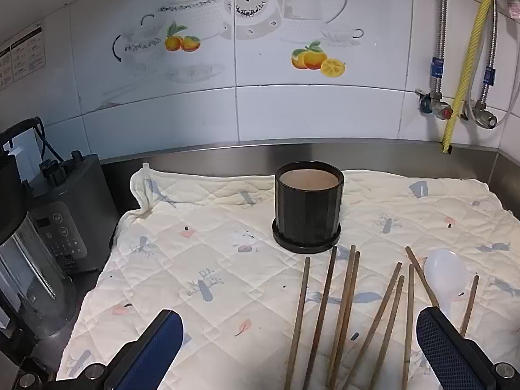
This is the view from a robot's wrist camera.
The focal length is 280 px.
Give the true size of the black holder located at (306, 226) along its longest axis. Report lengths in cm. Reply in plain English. The estimate for the length of the black holder located at (306, 226) is 15.1 centimetres.
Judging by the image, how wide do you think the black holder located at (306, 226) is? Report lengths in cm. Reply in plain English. The width of the black holder located at (306, 226) is 9.5 centimetres.
